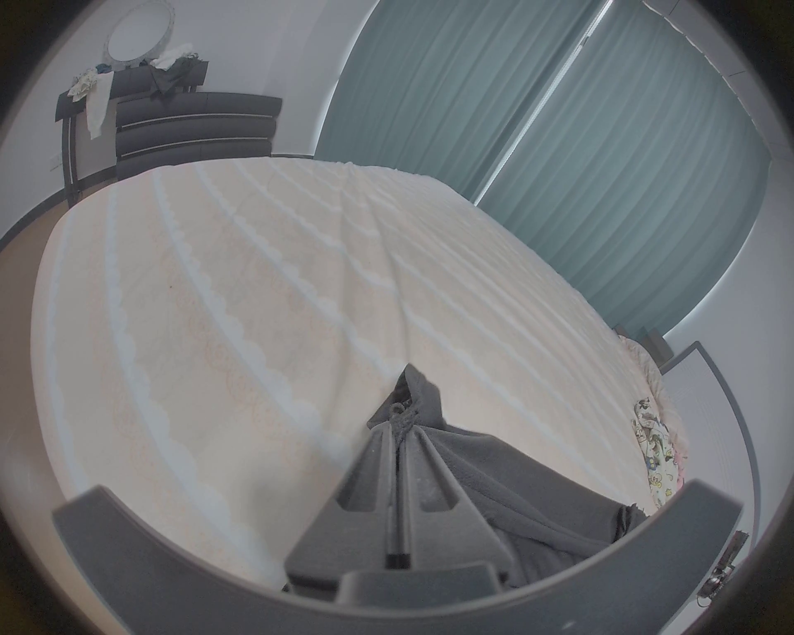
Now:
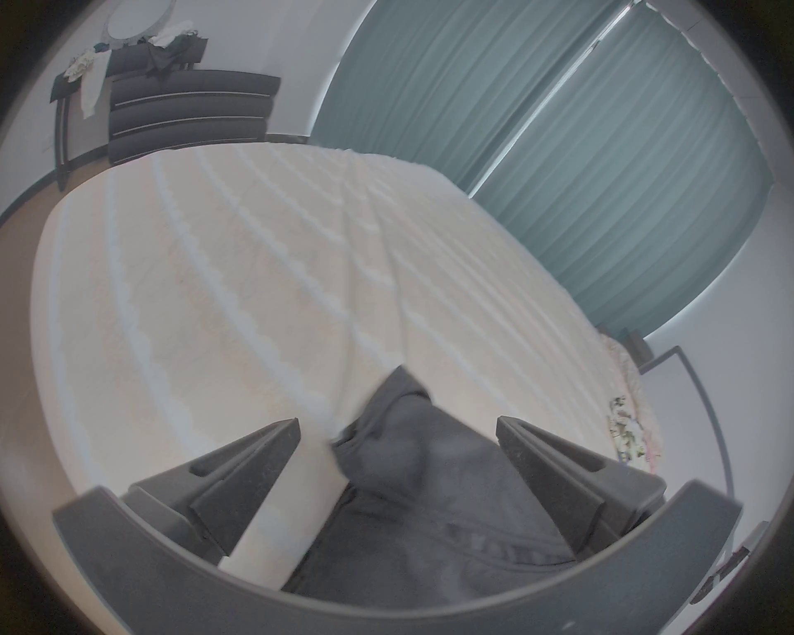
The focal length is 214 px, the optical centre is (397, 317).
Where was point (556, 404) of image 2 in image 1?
[578, 410]
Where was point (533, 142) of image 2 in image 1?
[533, 145]
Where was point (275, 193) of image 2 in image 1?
[273, 203]
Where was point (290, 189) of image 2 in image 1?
[288, 199]
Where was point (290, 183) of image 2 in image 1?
[289, 193]
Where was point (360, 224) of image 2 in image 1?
[359, 230]
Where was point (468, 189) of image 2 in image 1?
[473, 198]
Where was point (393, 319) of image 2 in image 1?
[394, 323]
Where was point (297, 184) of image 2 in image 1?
[296, 194]
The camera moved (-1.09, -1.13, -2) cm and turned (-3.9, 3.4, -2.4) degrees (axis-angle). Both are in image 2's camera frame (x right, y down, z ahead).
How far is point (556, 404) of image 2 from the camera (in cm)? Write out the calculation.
Match in image 1: (578, 410)
Lens distortion: too large to triangulate
Depth ≈ 31.1 cm
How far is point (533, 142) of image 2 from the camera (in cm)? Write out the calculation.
Match in image 1: (533, 145)
Lens distortion: too large to triangulate
Depth ≈ 94.8 cm
